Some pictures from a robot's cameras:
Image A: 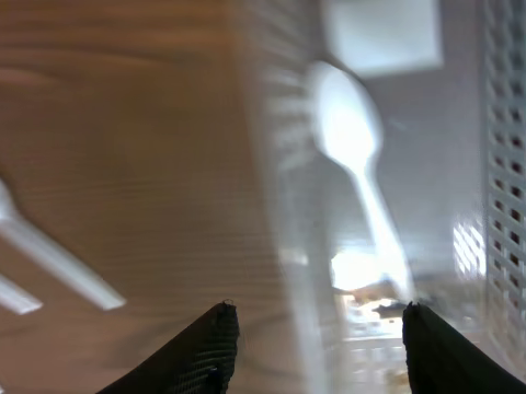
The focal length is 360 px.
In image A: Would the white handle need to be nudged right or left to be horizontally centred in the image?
right
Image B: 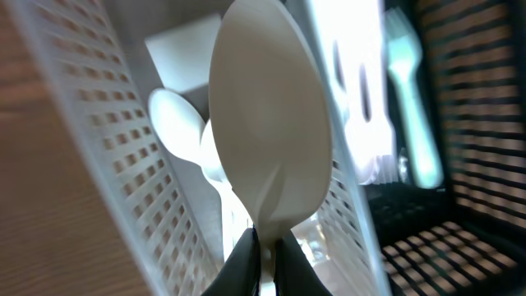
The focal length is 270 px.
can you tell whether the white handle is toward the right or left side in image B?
right
